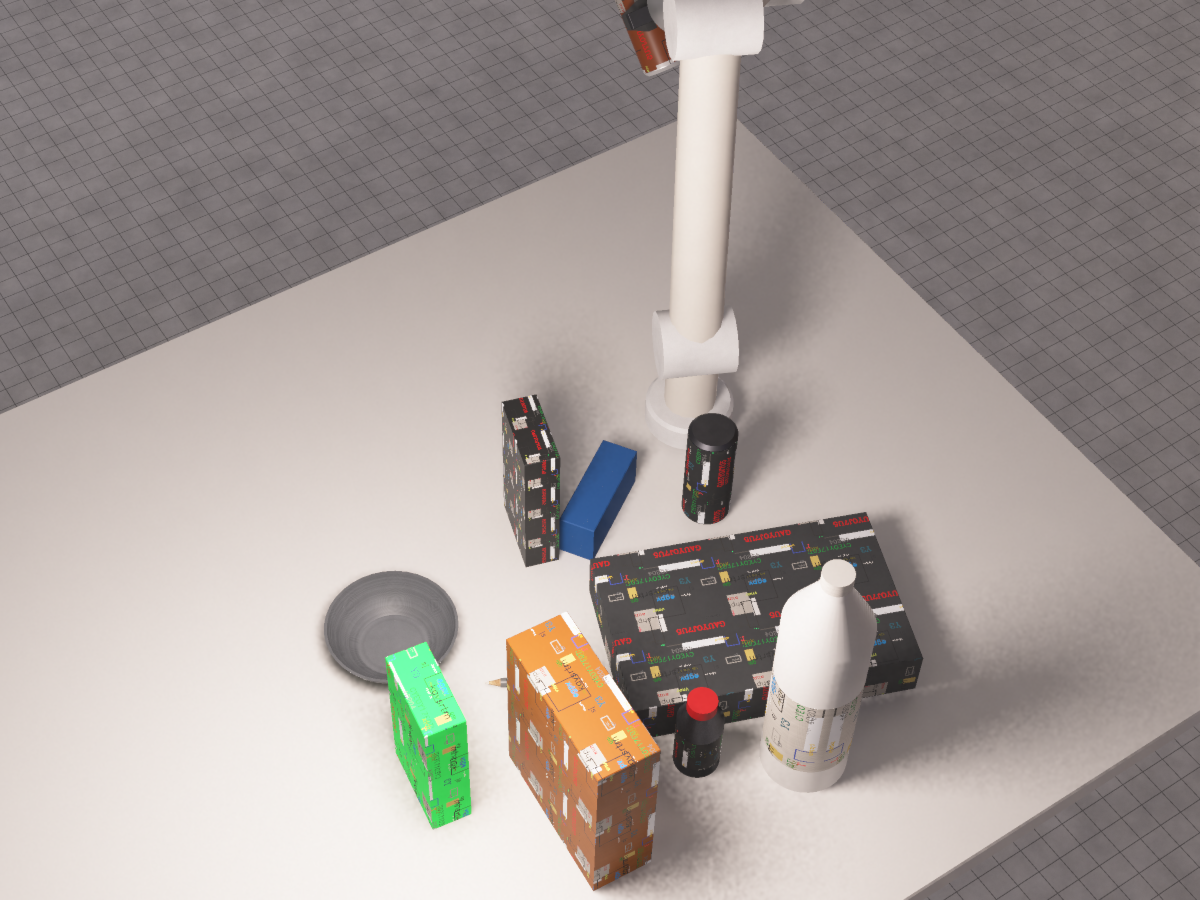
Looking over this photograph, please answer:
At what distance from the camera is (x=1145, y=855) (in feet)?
9.332

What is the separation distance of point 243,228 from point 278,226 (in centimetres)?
6.3

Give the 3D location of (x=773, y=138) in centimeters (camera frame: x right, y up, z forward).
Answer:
(32.9, 59.1, 378.4)

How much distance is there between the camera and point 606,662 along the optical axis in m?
2.066

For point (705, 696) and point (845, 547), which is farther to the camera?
point (845, 547)

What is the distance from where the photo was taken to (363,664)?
205.1 cm

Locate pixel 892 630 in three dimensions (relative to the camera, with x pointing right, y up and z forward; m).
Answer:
(0.297, -0.184, 2.029)

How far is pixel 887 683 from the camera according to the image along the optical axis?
2.033 metres

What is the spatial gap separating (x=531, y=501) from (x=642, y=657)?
7.82 inches

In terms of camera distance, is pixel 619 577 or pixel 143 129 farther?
pixel 143 129

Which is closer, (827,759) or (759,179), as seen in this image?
(827,759)

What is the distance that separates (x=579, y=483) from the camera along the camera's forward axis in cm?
214.5

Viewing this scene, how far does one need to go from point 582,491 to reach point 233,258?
1597 millimetres

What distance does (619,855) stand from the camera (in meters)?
1.874

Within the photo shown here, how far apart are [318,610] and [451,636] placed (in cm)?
15.5

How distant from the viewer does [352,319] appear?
2362 mm

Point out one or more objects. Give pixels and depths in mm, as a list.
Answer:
- bottle (817, 681): 1819 mm
- can (709, 468): 2101 mm

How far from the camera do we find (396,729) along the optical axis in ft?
6.357
